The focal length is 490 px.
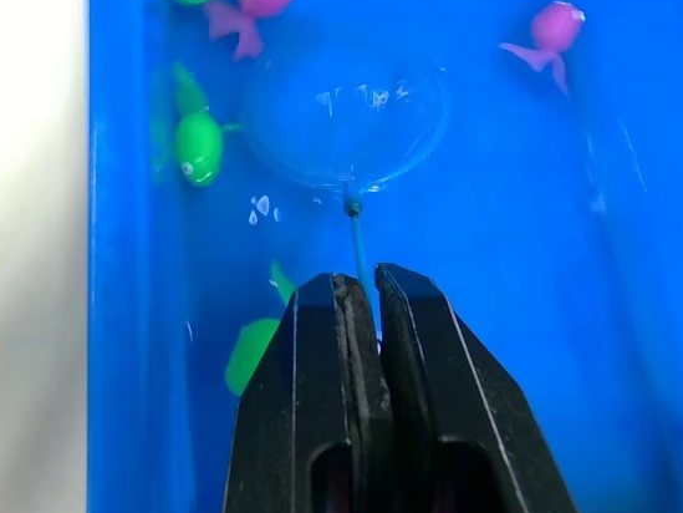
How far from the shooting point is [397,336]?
0.073 meters

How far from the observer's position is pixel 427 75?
6.63 inches

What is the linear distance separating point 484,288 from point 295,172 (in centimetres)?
7.0

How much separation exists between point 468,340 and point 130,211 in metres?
0.075

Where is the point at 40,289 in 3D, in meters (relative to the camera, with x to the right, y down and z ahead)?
(-0.095, 0.010, 0.150)

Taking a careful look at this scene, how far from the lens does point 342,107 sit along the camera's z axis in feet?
0.518

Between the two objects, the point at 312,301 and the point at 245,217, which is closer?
the point at 312,301

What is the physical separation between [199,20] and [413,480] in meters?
0.155

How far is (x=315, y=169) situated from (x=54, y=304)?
0.301ft

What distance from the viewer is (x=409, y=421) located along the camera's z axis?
0.063 metres

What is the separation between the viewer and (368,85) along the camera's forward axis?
0.162 meters

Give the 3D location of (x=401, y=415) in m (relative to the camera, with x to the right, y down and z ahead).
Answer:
(0.008, 0.021, 0.066)

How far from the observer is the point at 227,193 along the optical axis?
151 mm

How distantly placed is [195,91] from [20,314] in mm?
88

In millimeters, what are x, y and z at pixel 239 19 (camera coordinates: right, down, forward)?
(-34, -79, 160)

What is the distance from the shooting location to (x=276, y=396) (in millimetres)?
61

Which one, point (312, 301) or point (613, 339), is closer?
point (312, 301)

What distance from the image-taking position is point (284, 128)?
15.4 cm

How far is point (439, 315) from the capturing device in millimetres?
73

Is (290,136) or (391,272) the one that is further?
(290,136)
